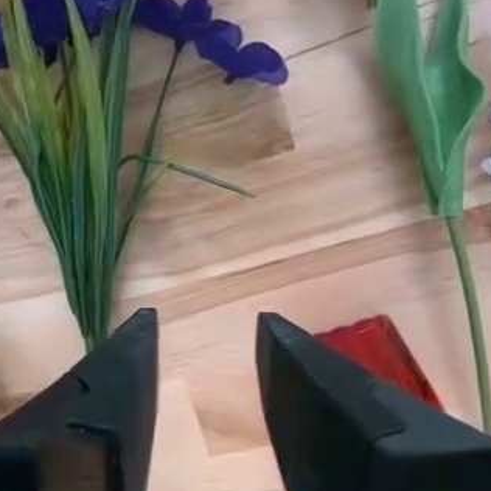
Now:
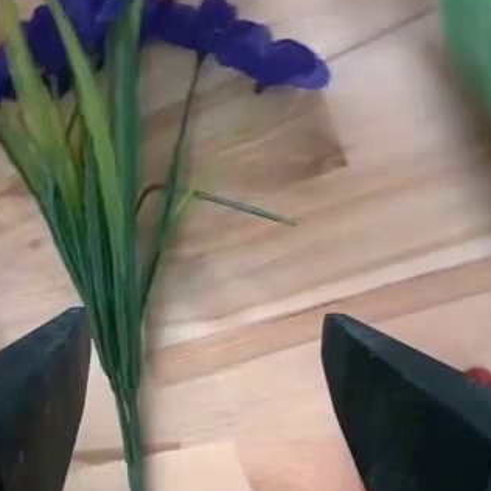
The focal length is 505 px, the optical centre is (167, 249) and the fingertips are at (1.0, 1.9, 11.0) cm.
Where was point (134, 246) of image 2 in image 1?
[114, 210]
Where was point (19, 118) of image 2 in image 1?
[4, 84]
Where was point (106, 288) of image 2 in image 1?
[86, 246]
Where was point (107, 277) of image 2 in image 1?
[88, 237]
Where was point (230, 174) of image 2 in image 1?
[198, 150]
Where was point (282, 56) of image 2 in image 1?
[252, 55]
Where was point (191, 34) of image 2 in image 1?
[174, 25]
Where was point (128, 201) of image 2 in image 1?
[109, 168]
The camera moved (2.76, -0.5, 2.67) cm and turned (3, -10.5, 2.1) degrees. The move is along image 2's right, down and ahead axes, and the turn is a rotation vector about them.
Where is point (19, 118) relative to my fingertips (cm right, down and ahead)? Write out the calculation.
Same point in image 1: (4, 84)
Lens distortion: small
With the camera's turn undone = (4, 84) rotated by (-3, 10.5, -2.1) degrees = (98, 123)
Shift in x = 98 − 19 = 79 px
Pixels from centre = 98 − 167 = -69 px
Depth = (focal length × move right − pixels from centre × move ahead) / shift = (505 × 2.76 − (-69) × 2.67) / 79 = (1393.8 − (-184.23)) / 79 = 1578.03 / 79 = 20.0 cm
Right of the camera = (x − centre x) × depth / focal length = (19 − 167) × 20.0 / 505 = -5.9 cm
Down from the camera = (y − centre y) × depth / focal length = (118 − 249) × 20.0 / 505 = -5.2 cm
Offset = (right, down, depth) − fingertips = (-5.9, -5.2, 20.0) − (1.0, 1.9, 11.0) = (-6.9, -7.1, 9.0) cm
Would the fingertips close on that exact spot? no
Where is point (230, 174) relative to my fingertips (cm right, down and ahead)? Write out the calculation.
Same point in image 1: (198, 150)
Lens distortion: small
With the camera's turn undone = (198, 150) rotated by (-3, 10.5, -2.1) degrees = (289, 172)
Shift in x = 289 − 230 = 59 px
Pixels from centre = 289 − 167 = 122 px
Depth = (focal length × move right − pixels from centre × move ahead) / shift = (505 × 2.76 − 122 × 2.67) / 59 = (1393.8 − 325.74) / 59 = 1068.06 / 59 = 18.1 cm
Right of the camera = (x − centre x) × depth / focal length = (230 − 167) × 18.1 / 505 = 2.3 cm
Down from the camera = (y − centre y) × depth / focal length = (174 − 249) × 18.1 / 505 = -2.7 cm
Offset = (right, down, depth) − fingertips = (2.3, -2.7, 18.1) − (1.0, 1.9, 11.0) = (1.3, -4.6, 7.1) cm
Would the fingertips close on that exact spot? no
